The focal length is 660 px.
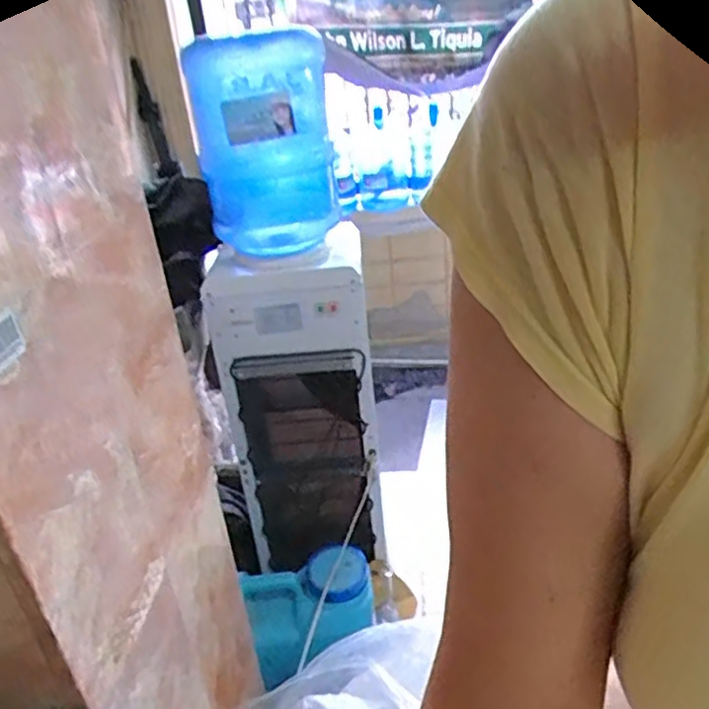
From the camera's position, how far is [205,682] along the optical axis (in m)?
0.92

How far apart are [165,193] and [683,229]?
4.715ft

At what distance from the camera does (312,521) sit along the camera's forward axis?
1.66 meters

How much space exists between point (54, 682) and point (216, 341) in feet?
2.48

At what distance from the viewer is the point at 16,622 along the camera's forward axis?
1.860 ft

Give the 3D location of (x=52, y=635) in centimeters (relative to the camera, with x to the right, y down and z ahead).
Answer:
(-26.1, 24.3, 57.0)

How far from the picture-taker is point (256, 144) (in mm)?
1164

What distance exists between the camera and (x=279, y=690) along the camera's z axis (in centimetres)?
103.0

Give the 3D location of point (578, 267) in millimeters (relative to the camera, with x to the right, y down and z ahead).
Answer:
(65, -25, 192)

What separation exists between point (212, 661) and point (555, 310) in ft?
3.01

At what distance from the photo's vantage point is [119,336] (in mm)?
713

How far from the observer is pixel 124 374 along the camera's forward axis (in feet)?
2.33

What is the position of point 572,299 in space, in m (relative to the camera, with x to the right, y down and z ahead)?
(0.064, -0.016, 0.195)

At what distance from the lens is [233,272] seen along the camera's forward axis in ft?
4.26

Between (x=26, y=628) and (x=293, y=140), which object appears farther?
(x=293, y=140)

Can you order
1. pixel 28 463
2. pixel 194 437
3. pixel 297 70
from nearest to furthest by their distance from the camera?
pixel 28 463 → pixel 194 437 → pixel 297 70

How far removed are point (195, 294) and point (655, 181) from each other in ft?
3.73

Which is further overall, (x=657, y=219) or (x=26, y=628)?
(x=26, y=628)

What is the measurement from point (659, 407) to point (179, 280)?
1.10m

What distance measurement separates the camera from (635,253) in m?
0.18

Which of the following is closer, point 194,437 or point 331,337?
point 194,437

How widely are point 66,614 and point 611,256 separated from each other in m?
0.57

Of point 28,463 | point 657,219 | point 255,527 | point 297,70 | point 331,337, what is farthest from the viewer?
point 255,527
